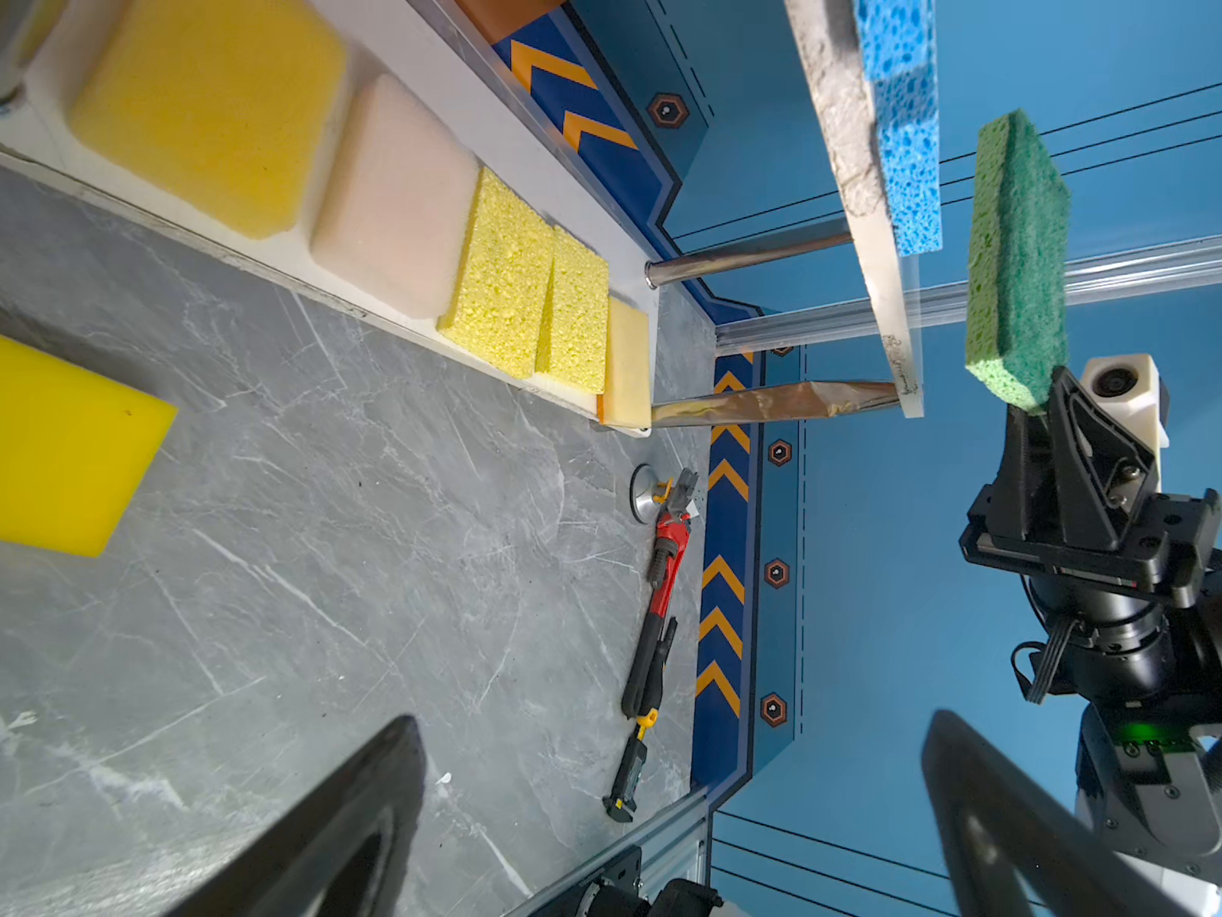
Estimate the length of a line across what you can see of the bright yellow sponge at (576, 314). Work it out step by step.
Real span ≈ 12.3 cm
Edge pixels: (569, 386), (584, 246)
Span in the image = √((584 − 569)² + (386 − 246)²) = 141 px
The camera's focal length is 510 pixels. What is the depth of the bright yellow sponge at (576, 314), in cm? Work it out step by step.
Distance from the camera = focal length × real span ÷ span in the image = 510 × 12.3 ÷ 141 = 44.5 cm
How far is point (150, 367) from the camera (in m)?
0.267
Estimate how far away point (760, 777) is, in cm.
80.1
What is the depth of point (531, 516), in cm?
50.5
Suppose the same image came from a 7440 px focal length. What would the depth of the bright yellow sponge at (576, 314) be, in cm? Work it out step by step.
Distance from the camera = focal length × real span ÷ span in the image = 7440 × 12.3 ÷ 141 = 649.0 cm
